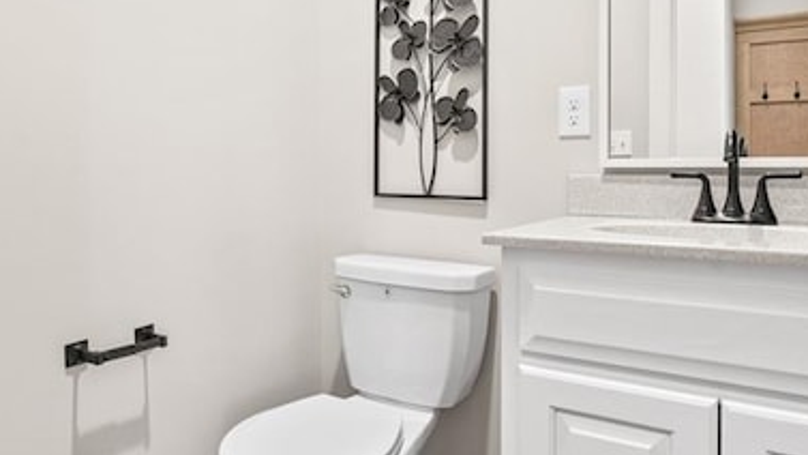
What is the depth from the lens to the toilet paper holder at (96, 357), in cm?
135.8
